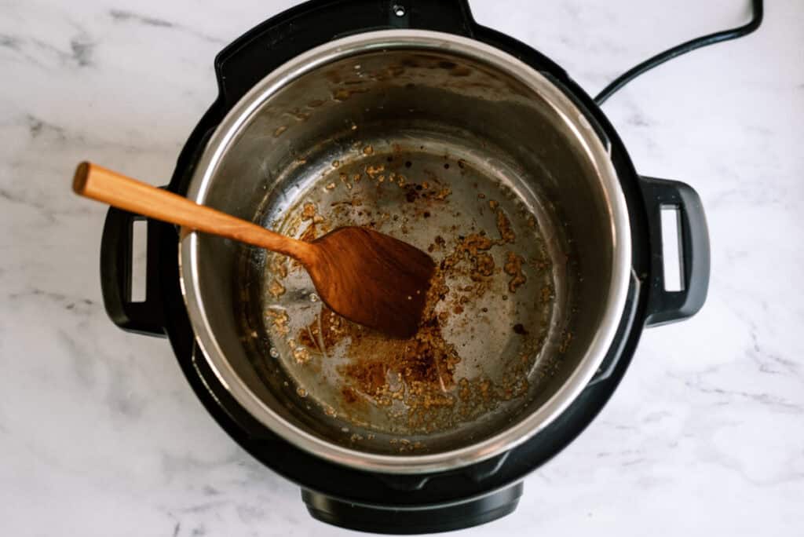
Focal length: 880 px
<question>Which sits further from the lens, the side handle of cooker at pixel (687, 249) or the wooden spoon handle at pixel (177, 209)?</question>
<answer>The side handle of cooker</answer>
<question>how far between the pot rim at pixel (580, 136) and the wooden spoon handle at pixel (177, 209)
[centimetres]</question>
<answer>20.7 cm</answer>
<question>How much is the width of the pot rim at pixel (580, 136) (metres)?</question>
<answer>0.226 m</answer>
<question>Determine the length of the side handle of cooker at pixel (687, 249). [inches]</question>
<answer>2.9 in</answer>
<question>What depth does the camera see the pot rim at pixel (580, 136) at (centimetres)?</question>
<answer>45.7 cm</answer>
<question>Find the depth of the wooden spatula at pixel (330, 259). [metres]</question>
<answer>0.503 m</answer>
